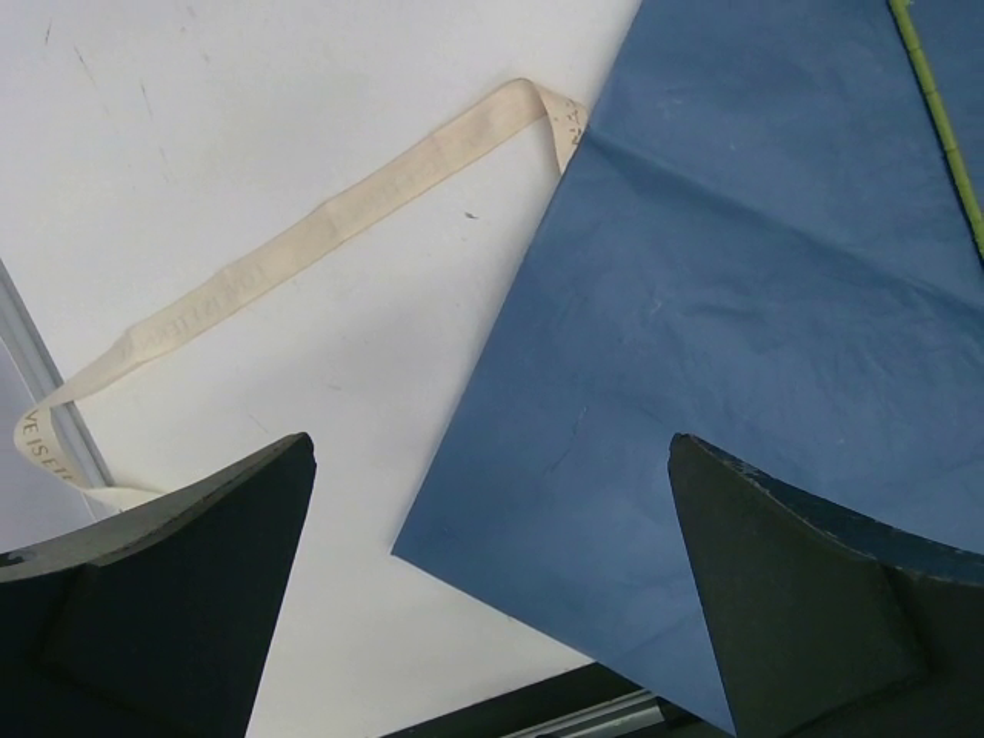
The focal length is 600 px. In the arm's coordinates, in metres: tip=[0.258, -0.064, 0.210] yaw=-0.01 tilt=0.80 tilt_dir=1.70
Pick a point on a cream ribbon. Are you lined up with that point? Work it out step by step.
Cream ribbon: pixel (520, 100)
Going straight down, the gripper lands at: (551, 385)
Gap right in the image ≈ -0.016 m
Gap up in the image ≈ 0.152 m
Image right, in the arm's axes = (cos(yaw), sin(yaw)) = (cos(-0.01), sin(-0.01)) = (1.000, -0.010)
Image up, in the arm's axes = (-sin(yaw), cos(yaw)) = (0.010, 1.000)
Move = gap right * image right + gap up * image up = -0.016 * (1.000, -0.010) + 0.152 * (0.010, 1.000) = (-0.014, 0.152) m
Goal = tip + move = (0.258, -0.064) + (-0.014, 0.152) = (0.244, 0.088) m
Distance to move = sqrt((-0.014)^2 + 0.152^2) = 0.153 m
Lined up (within 0.02 m)? 0.153 >= 0.02, so no
